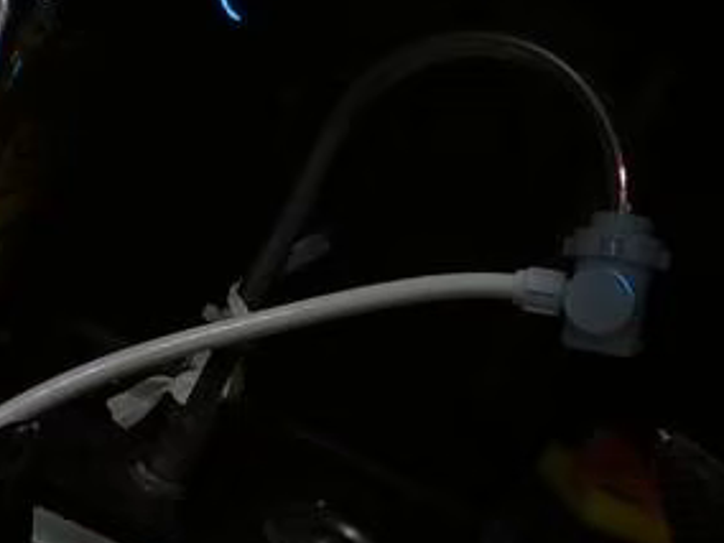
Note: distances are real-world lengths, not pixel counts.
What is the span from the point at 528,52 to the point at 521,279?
0.370 ft

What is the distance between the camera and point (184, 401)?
1.682 feet

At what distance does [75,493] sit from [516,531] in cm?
24.1

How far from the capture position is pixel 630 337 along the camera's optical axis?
42.9 centimetres

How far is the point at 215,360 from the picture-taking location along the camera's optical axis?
50.6 cm

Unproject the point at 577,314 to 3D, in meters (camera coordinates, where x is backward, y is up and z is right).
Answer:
(-0.420, -0.017, 0.085)

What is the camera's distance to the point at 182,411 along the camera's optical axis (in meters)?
0.511

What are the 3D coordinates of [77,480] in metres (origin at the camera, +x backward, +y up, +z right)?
(-0.532, -0.110, -0.150)

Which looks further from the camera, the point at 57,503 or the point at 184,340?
the point at 57,503

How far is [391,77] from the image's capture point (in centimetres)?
50.4

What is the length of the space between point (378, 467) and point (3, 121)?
0.950 feet

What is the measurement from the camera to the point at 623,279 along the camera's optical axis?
0.422 meters

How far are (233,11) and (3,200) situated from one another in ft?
0.535

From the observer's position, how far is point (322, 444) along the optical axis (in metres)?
0.608

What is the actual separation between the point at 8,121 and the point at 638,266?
300 mm

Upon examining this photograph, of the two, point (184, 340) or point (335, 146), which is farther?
point (335, 146)

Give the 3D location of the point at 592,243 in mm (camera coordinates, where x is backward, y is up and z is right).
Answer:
(-437, 12, 95)

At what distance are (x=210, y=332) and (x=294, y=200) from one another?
4.83 inches

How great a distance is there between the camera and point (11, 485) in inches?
3.53

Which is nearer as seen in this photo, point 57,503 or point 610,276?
point 610,276

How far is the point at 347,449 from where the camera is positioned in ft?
2.000
